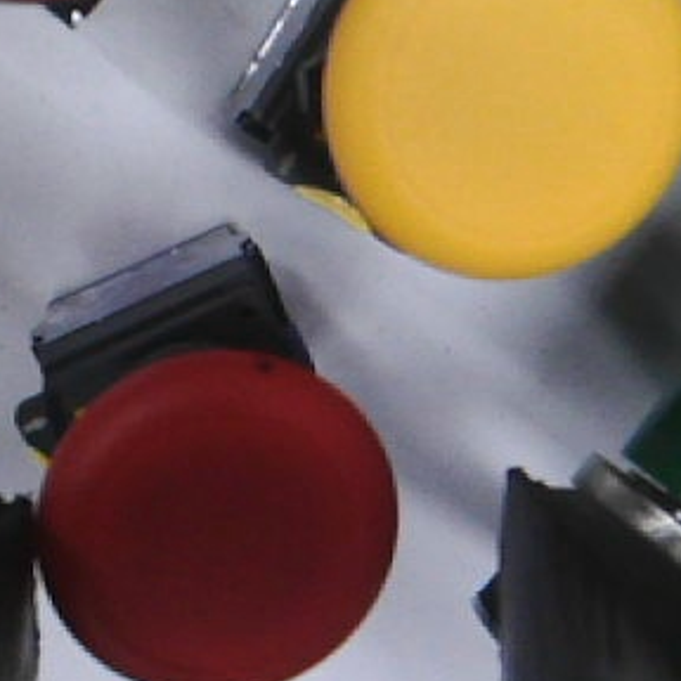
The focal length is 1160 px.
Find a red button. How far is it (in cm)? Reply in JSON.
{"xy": [221, 495], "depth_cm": 11.9}
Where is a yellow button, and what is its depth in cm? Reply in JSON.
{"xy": [514, 69], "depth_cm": 11.4}
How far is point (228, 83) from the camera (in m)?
0.186
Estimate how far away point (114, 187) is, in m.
0.187
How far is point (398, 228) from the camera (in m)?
0.118
